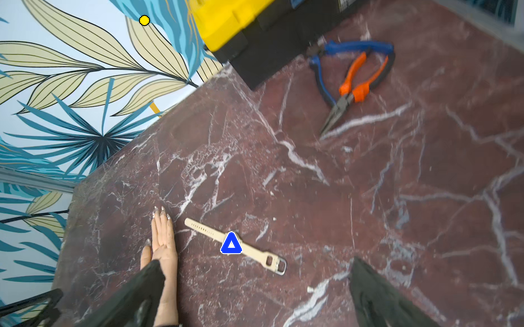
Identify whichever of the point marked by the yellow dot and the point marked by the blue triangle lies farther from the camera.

The point marked by the yellow dot

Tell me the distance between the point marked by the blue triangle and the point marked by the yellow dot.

49.0 cm

